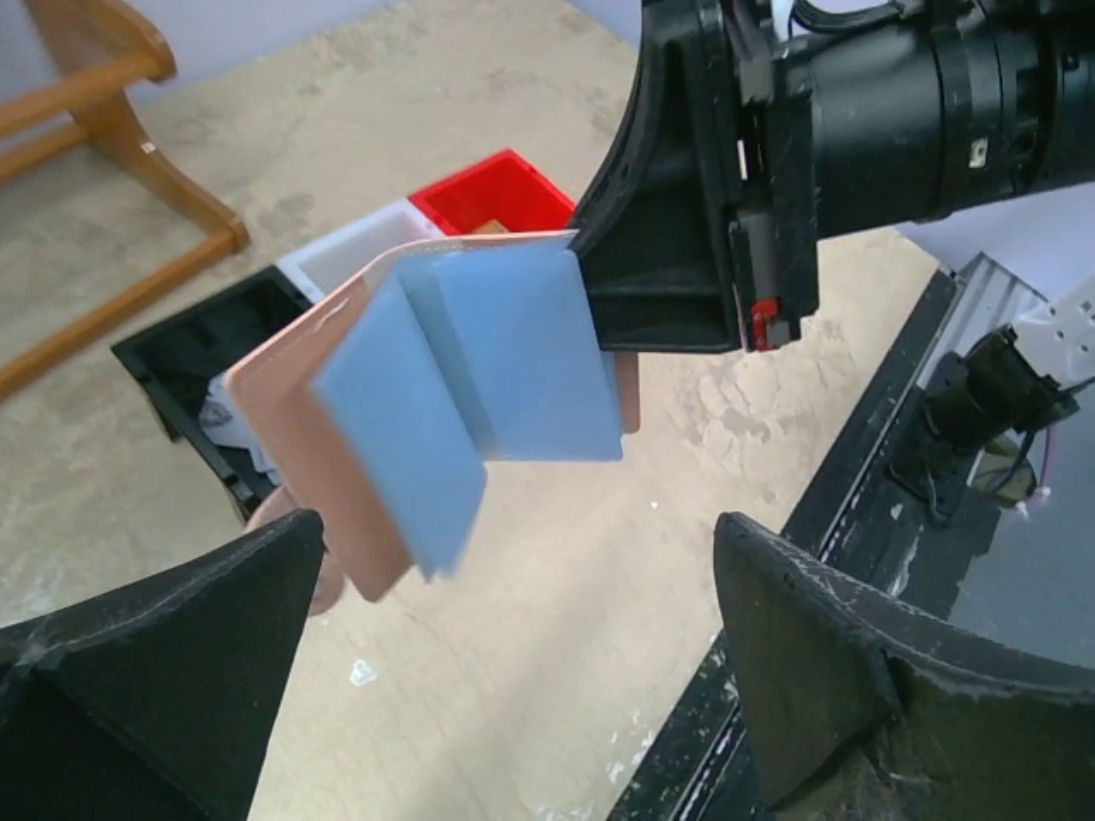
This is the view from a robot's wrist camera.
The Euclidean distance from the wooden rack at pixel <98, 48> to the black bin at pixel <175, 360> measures 23 centimeters.
